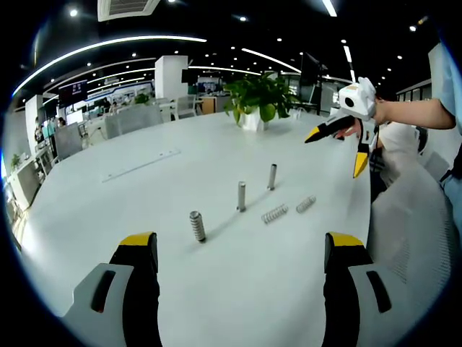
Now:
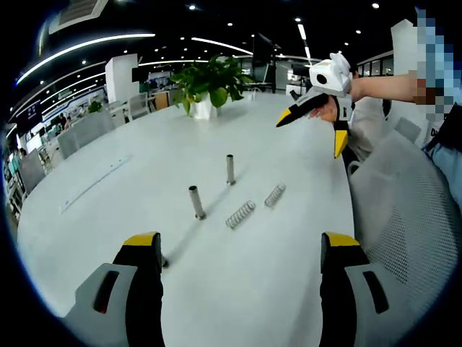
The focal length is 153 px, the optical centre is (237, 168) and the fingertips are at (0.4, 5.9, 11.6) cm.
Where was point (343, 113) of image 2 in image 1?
[365, 136]
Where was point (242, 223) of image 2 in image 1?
[274, 220]
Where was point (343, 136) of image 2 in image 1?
[364, 159]
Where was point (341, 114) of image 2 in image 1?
[364, 137]
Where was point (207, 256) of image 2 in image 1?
[241, 240]
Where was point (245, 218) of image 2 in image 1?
[278, 217]
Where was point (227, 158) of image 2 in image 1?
[272, 167]
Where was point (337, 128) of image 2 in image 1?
[359, 150]
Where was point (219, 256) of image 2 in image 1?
[250, 242]
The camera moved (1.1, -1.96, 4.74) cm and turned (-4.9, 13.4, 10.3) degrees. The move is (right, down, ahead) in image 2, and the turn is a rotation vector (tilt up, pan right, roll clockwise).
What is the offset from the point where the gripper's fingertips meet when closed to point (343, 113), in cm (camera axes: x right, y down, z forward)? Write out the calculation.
Same point in image 1: (365, 136)
Lens distortion: too large to triangulate
Depth by eye ≈ 21.4 cm
Right of the camera ≈ 19.1 cm
Down from the camera ≈ -10.1 cm
From the fingertips = (right, down, depth) - fingertips = (19.1, -10.1, 21.4) - (0.4, 5.9, 11.6) = (18.7, -16.0, 9.8) cm
Is that point where the fingertips would close? no
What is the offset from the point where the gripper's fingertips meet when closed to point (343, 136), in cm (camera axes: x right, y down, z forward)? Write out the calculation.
Same point in image 1: (364, 159)
Lens distortion: too large to triangulate
Depth by eye ≈ 20.2 cm
Right of the camera ≈ 17.4 cm
Down from the camera ≈ -5.2 cm
From the fingertips = (right, down, depth) - fingertips = (17.4, -5.2, 20.2) - (0.4, 5.9, 11.6) = (17.0, -11.1, 8.6) cm
Is that point where the fingertips would close? no
